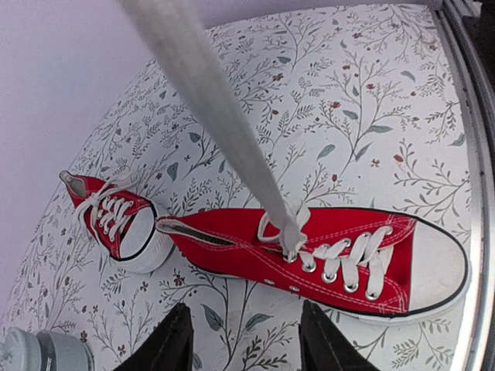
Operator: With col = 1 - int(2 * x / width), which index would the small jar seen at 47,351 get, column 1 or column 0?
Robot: Column 1.
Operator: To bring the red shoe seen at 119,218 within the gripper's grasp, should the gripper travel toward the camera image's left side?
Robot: Yes.
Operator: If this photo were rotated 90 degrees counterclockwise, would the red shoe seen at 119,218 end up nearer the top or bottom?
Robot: Bottom.
